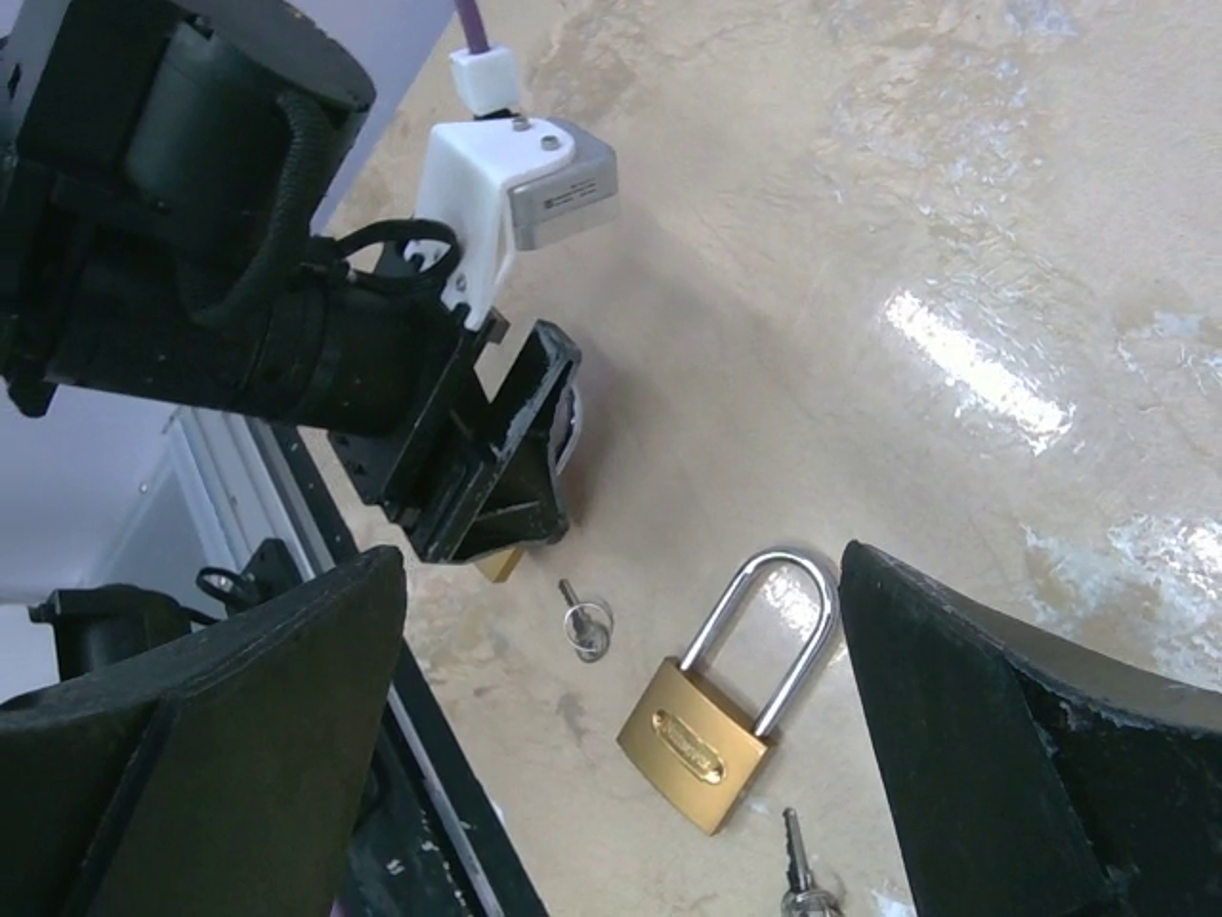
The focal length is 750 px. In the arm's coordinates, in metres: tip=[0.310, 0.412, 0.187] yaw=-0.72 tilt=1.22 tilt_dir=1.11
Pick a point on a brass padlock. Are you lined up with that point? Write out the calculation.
Brass padlock: at (684, 736)
Spot straight below the gripper: (875, 612)
Error right in the image ≈ -0.077 m
Error up in the image ≈ -0.047 m
Image right, in the arm's axes = (cos(yaw), sin(yaw)) = (cos(-0.72), sin(-0.72)) = (0.752, -0.659)
Image up, in the arm's axes = (-sin(yaw), cos(yaw)) = (0.659, 0.752)
Move = error right · image right + error up · image up = -0.077 · (0.752, -0.659) + (-0.047) · (0.659, 0.752) = (-0.089, 0.015) m
New position = tip + move = (0.310, 0.412) + (-0.089, 0.015) = (0.221, 0.427) m
Distance to move = √((-0.089)² + 0.015²) = 0.090 m
Lined up (within 0.02 m)? 0.090 ≥ 0.02, so no
